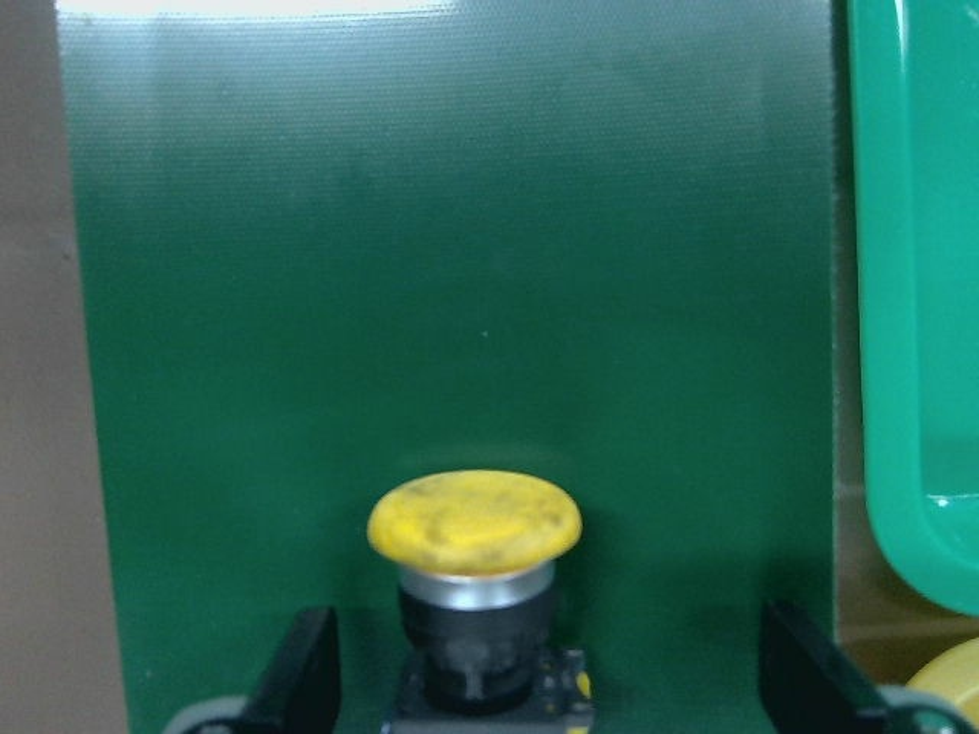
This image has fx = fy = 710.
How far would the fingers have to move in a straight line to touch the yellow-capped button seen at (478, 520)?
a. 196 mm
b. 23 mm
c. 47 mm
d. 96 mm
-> c
